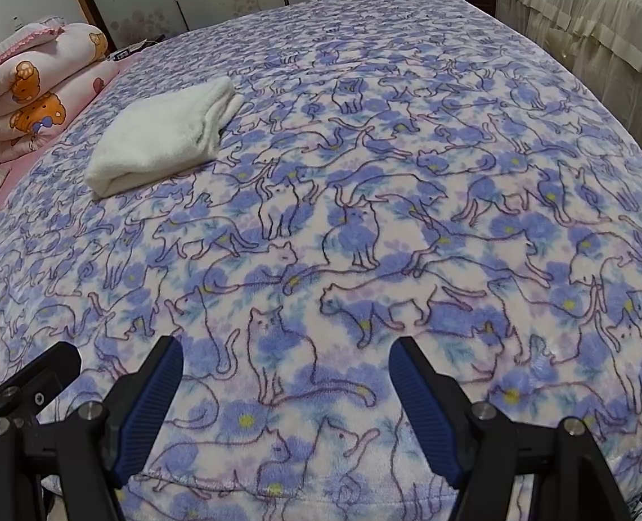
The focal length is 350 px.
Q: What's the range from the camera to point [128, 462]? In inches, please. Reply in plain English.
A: Looking through the camera, point [128, 462] is about 2.6 in away.
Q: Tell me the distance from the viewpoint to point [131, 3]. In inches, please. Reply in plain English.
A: The estimated depth of point [131, 3] from the camera is 63.1 in.
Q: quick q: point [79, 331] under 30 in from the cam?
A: Yes.
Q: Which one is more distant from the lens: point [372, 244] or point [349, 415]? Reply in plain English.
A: Measured from the camera, the farther of point [372, 244] and point [349, 415] is point [372, 244].
